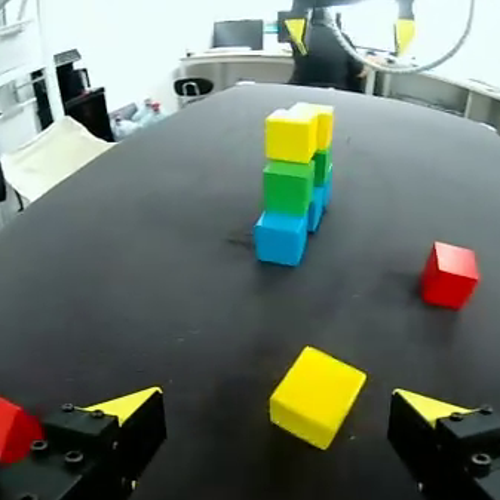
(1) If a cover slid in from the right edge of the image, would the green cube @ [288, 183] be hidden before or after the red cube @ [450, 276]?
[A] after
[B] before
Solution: A
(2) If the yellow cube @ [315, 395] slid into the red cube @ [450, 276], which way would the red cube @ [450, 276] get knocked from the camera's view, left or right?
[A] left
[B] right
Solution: B
